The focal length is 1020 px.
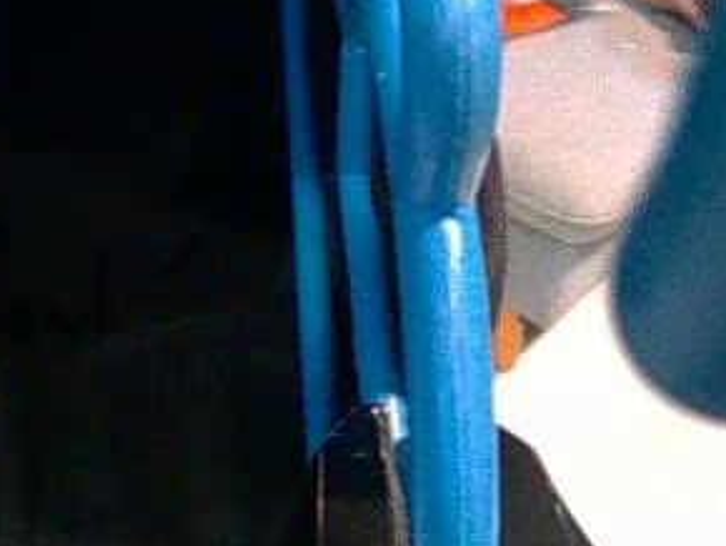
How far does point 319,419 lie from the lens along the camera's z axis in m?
0.123

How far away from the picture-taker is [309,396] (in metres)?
0.125

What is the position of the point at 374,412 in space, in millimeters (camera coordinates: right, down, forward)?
(1, 13, 95)

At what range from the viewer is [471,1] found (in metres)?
0.067

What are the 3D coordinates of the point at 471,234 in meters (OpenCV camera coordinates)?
(0.008, -0.003, 0.071)

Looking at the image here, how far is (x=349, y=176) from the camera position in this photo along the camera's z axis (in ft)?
0.366

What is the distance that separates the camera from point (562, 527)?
3.19 inches

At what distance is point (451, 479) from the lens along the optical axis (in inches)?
2.62

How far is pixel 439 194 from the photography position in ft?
0.229

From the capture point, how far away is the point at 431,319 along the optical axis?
6.8 cm

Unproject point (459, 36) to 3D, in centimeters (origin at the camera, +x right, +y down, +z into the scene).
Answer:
(0.6, -1.5, 6.6)

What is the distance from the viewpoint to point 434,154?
2.71 inches
